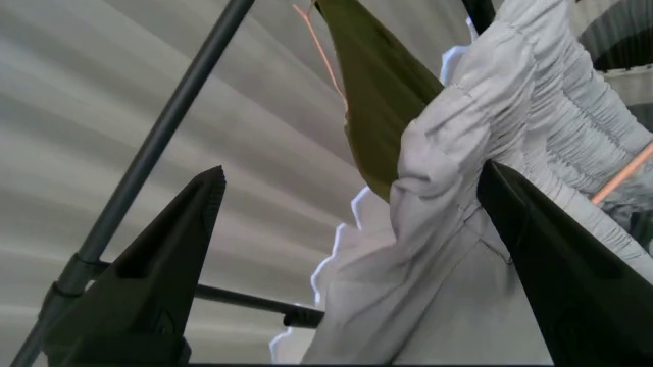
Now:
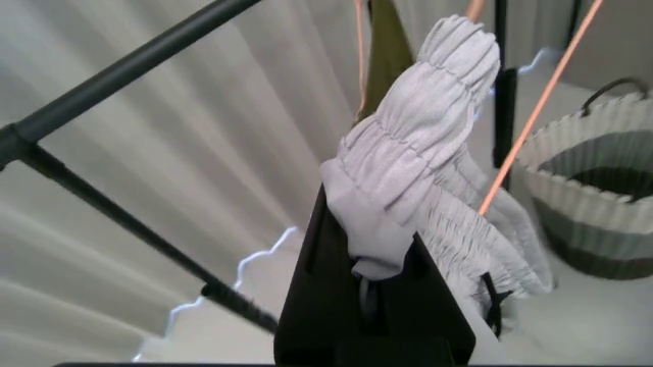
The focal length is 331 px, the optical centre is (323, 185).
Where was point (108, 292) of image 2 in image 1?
[209, 348]
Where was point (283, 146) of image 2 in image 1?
[301, 158]
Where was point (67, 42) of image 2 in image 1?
[85, 156]
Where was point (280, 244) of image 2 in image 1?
[337, 244]
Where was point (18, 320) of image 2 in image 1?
out of view
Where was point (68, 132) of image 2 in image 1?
[118, 229]
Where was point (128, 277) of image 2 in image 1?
[220, 330]
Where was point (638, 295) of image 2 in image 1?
out of view
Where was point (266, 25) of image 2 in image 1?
[239, 60]
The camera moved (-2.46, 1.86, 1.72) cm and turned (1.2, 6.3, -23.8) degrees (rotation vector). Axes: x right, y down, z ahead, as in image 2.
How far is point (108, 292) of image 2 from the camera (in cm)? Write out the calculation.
Same point in image 1: (209, 348)
Lens distortion: small
Without the rotation = (209, 348) rotated by (-1.2, -6.3, 23.8) degrees = (103, 294)
Disparity in x = 103 - 108 = -5 px, too small to triangulate
Depth by eye ≈ 126.1 cm
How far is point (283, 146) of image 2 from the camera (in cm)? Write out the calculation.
Same point in image 1: (301, 158)
Lens distortion: small
Without the rotation = (301, 158) rotated by (-1.2, -6.3, 23.8) degrees = (277, 150)
Disparity in x = 277 - 283 = -6 px, too small to triangulate
Depth by eye ≈ 126.7 cm
